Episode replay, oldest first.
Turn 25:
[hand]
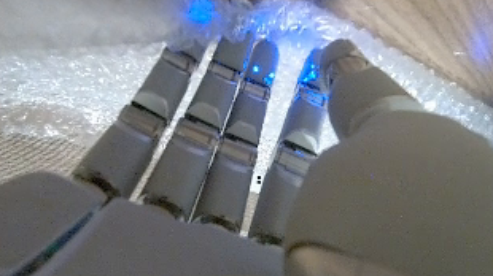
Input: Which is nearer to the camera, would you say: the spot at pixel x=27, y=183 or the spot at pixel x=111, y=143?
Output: the spot at pixel x=27, y=183
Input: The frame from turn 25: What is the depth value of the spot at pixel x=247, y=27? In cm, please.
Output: 13 centimetres
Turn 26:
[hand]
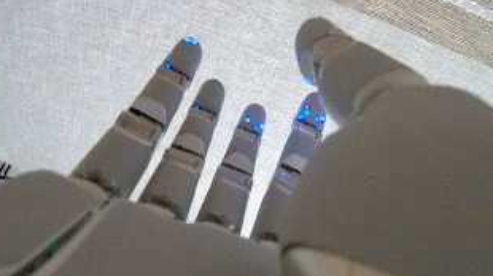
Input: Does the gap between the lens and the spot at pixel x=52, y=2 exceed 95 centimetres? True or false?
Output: false
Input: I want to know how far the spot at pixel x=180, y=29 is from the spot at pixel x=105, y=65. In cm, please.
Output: 14 centimetres
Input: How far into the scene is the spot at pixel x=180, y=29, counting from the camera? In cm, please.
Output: 50 centimetres
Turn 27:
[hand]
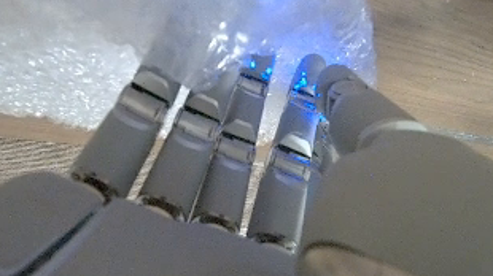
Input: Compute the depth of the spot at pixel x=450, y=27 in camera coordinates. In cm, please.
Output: 18 centimetres
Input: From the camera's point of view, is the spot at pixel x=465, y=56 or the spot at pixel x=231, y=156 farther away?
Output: the spot at pixel x=465, y=56
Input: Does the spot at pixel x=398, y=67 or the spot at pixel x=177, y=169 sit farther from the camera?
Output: the spot at pixel x=398, y=67
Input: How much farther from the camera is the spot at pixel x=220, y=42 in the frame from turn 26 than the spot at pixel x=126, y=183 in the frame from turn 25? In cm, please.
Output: 41 centimetres
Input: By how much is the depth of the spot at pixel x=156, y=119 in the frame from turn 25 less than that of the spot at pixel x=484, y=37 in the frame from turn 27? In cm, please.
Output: 7 centimetres
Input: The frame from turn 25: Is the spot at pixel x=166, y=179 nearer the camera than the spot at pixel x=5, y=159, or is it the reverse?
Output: the spot at pixel x=166, y=179
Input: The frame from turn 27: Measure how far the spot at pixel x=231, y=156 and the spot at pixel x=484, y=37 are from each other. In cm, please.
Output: 15 centimetres
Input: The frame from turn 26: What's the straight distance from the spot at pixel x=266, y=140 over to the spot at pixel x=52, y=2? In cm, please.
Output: 37 centimetres
